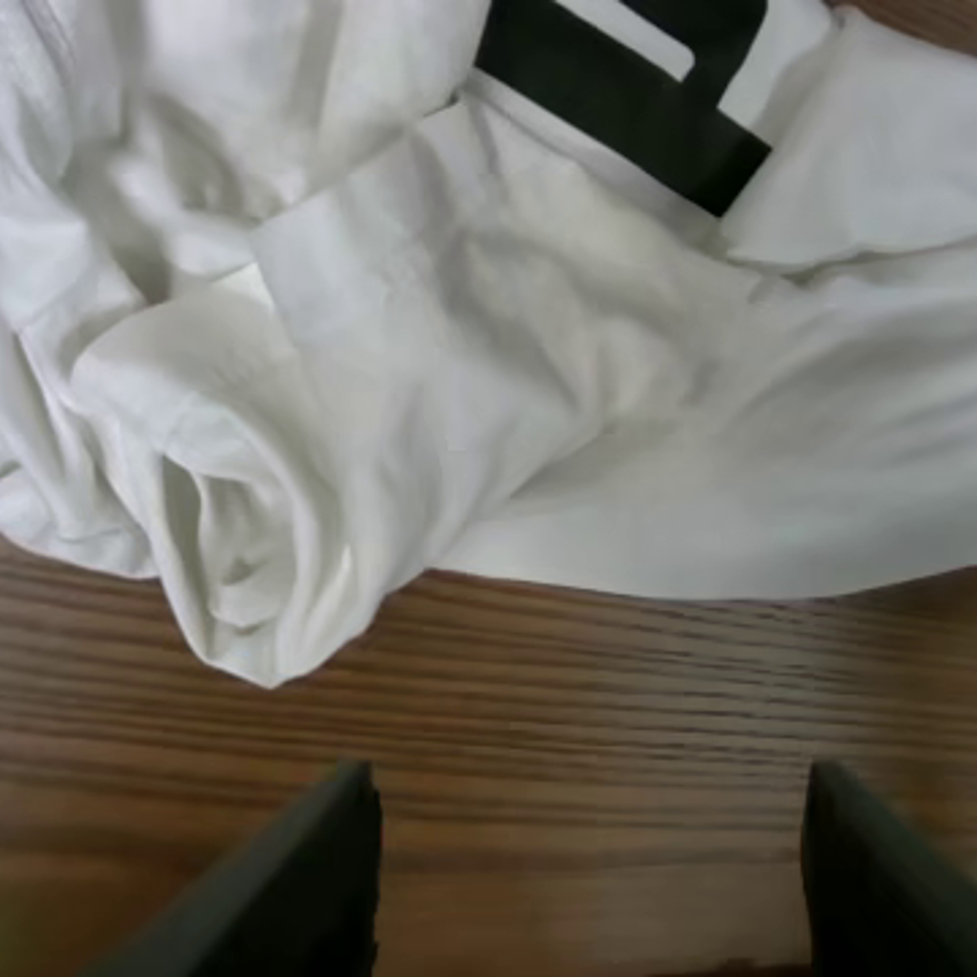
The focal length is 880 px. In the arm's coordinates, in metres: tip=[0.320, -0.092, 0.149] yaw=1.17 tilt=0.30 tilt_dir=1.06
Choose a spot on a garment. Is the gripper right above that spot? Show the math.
Garment: at (359, 335)
Spot straight below the gripper: (449, 422)
Offset right in the image ≈ -0.016 m
Offset up in the image ≈ 0.023 m
Image right, in the arm's axes = (cos(yaw), sin(yaw)) = (cos(1.17), sin(1.17)) = (0.390, 0.921)
Image up, in the arm's axes = (-sin(yaw), cos(yaw)) = (-0.921, 0.390)
Move = offset right × image right + offset up × image up = -0.016 × (0.390, 0.921) + 0.023 × (-0.921, 0.390) = (-0.027, -0.006) m
Goal = tip + move = (0.320, -0.092) + (-0.027, -0.006) = (0.293, -0.098) m
Distance to move = √((-0.027)² + (-0.006)²) = 0.028 m
Lined up (within 0.02 m)? 0.028 ≥ 0.02, so no
